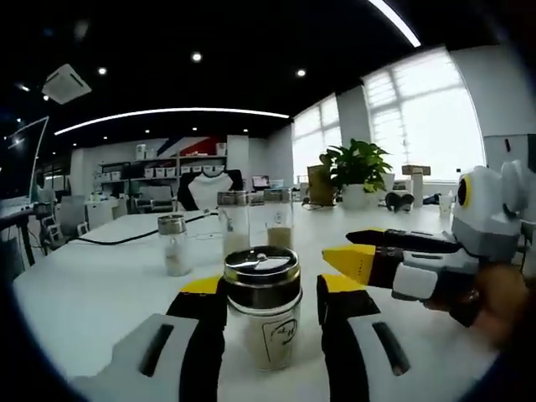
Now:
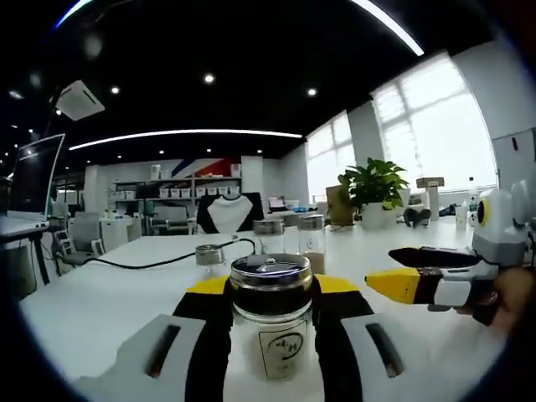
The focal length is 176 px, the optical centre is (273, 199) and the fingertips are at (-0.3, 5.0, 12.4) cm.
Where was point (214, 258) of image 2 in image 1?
[176, 227]
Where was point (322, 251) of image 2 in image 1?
[290, 226]
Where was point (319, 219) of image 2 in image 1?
[285, 192]
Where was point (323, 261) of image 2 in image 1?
[290, 236]
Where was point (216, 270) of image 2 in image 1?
[180, 241]
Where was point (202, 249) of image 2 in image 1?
[164, 219]
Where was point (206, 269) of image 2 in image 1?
[170, 240]
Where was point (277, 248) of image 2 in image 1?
[243, 221]
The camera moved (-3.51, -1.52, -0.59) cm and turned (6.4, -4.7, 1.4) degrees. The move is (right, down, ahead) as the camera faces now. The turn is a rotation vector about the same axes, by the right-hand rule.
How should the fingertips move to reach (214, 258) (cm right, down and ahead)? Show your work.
Match in image 1: (176, 227)
Lens distortion: too large to triangulate
Estimated depth ≈ 23.2 cm
Right of the camera ≈ -8.4 cm
Down from the camera ≈ 8.4 cm
From the fingertips = (right, down, depth) - fingertips = (-8.4, 8.4, 23.2) - (-0.3, 5.0, 12.4) = (-8.1, 3.4, 10.8) cm
Between the fingers? no
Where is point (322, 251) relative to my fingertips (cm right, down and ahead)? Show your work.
Match in image 1: (290, 226)
Lens distortion: too large to triangulate
Estimated depth ≈ 32.3 cm
Right of the camera ≈ 9.6 cm
Down from the camera ≈ 10.2 cm
From the fingertips = (right, down, depth) - fingertips = (9.6, 10.2, 32.3) - (-0.3, 5.0, 12.4) = (9.9, 5.2, 19.9) cm
Between the fingers? no
